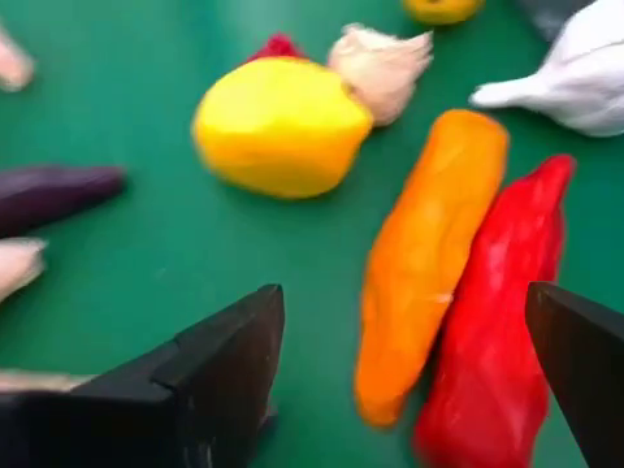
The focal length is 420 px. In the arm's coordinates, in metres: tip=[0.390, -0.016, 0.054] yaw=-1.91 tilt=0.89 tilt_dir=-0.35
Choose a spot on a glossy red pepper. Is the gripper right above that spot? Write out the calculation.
Glossy red pepper: pixel (498, 312)
Spot straight below the gripper: (391, 342)
Gap right in the picture ~ 0.035 m
Gap up in the picture ~ 0.008 m
Picture right, in the arm's axes = (cos(yaw), sin(yaw)) = (cos(-1.91), sin(-1.91)) = (-0.333, -0.943)
Picture up, in the arm's axes = (-sin(yaw), cos(yaw)) = (0.943, -0.333)
Move = gap right * picture right + gap up * picture up = 0.035 * (-0.333, -0.943) + 0.008 * (0.943, -0.333) = (-0.004, -0.036) m
Target = tip + move = (0.390, -0.016) + (-0.004, -0.036) = (0.386, -0.052) m
Distance to move = sqrt((-0.004)**2 + (-0.036)**2) = 0.036 m
Lined up (within 0.02 m)? 0.036 >= 0.02, so no
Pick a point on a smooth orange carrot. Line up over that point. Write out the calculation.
Smooth orange carrot: pixel (429, 255)
Spot straight below the gripper: (391, 342)
Gap right in the picture ~ 0.013 m
Gap up in the picture ~ 0.028 m
Picture right, in the arm's axes = (cos(yaw), sin(yaw)) = (cos(-1.91), sin(-1.91)) = (-0.333, -0.943)
Picture up, in the arm's axes = (-sin(yaw), cos(yaw)) = (0.943, -0.333)
Move = gap right * picture right + gap up * picture up = 0.013 * (-0.333, -0.943) + 0.028 * (0.943, -0.333) = (0.022, -0.022) m
Target = tip + move = (0.390, -0.016) + (0.022, -0.022) = (0.412, -0.038) m
Distance to move = sqrt(0.022**2 + (-0.022)**2) = 0.031 m
Lined up before moving (within 0.02 m)? 0.031 >= 0.02, so no
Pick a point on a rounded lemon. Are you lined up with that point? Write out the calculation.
Rounded lemon: pixel (281, 126)
Spot straight below the gripper: (391, 342)
Gap right in the picture ~ -0.040 m
Gap up in the picture ~ 0.073 m
Picture right, in the arm's axes = (cos(yaw), sin(yaw)) = (cos(-1.91), sin(-1.91)) = (-0.333, -0.943)
Picture up, in the arm's axes = (-sin(yaw), cos(yaw)) = (0.943, -0.333)
Move = gap right * picture right + gap up * picture up = -0.040 * (-0.333, -0.943) + 0.073 * (0.943, -0.333) = (0.082, 0.013) m
Target = tip + move = (0.390, -0.016) + (0.082, 0.013) = (0.472, -0.003) m
Distance to move = sqrt(0.082**2 + 0.013**2) = 0.083 m
Lined up (within 0.02 m)? 0.083 >= 0.02, so no
